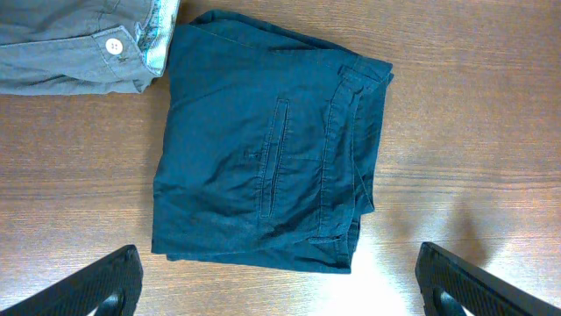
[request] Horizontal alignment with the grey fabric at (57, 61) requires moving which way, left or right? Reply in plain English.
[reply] Left, that's it.
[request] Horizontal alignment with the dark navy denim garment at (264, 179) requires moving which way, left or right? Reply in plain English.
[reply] Left, that's it.
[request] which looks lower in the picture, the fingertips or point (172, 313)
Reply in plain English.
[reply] Point (172, 313) is lower in the picture.
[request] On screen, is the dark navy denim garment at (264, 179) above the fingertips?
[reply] Yes.
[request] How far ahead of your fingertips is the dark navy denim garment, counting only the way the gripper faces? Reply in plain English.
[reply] Roughly 211 millimetres.
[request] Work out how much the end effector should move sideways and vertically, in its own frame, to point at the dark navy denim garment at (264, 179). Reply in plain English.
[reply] Move 19 millimetres left and 93 millimetres down.
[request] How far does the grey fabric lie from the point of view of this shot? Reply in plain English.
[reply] 275 millimetres, roughly.
